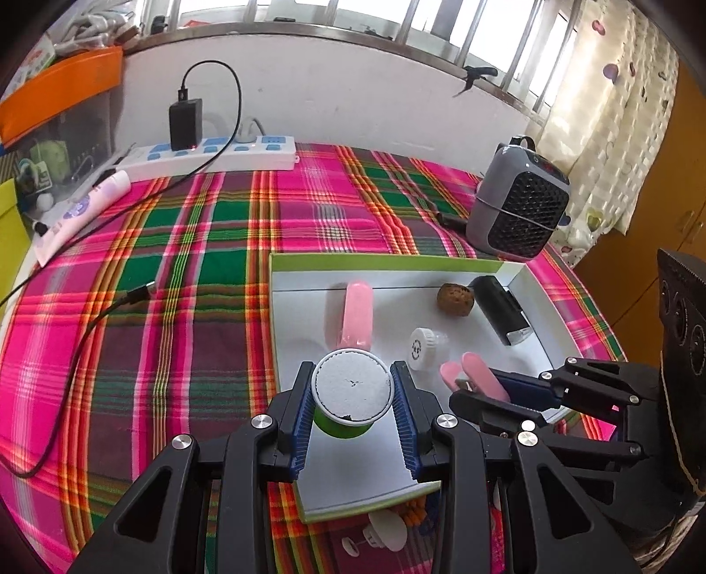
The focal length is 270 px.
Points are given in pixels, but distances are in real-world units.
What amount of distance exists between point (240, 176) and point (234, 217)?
93mm

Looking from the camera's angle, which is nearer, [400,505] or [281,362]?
[400,505]

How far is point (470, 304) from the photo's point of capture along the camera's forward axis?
0.640 ft

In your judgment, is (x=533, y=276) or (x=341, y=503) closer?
(x=341, y=503)

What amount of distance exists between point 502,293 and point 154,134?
0.594 meters

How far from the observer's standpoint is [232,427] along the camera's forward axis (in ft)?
0.404

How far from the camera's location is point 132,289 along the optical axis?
15.5cm

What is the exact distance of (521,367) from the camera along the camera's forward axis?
0.193 meters

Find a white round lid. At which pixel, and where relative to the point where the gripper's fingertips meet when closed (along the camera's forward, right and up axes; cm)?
(351, 393), offset (-2.9, 0.0, -0.2)

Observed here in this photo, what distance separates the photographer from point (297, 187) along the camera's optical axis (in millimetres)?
288

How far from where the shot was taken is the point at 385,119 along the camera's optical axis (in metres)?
0.446

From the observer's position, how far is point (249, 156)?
28.4 cm

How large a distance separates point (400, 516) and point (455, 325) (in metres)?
0.146

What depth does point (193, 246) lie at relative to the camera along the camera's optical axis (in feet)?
0.647

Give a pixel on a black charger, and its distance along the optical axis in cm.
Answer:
[186, 124], 23.7 cm

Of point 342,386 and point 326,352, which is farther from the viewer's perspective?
point 326,352

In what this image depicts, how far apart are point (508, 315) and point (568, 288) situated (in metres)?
0.219

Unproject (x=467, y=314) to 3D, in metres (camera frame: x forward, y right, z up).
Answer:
(0.200, 0.090, -0.011)

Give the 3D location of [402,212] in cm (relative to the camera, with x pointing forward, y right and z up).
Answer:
(30.4, 5.8, 10.3)
